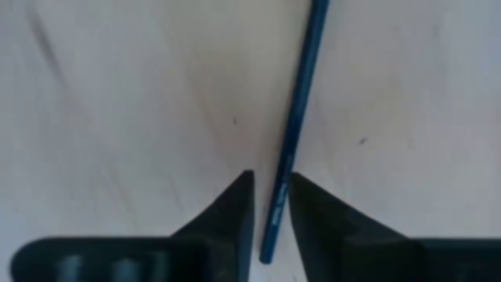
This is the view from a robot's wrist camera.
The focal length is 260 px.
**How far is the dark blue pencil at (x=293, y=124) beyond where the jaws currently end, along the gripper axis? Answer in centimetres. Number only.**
1.6

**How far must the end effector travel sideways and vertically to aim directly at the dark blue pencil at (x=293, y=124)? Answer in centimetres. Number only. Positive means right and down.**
[1.0, -2.2]

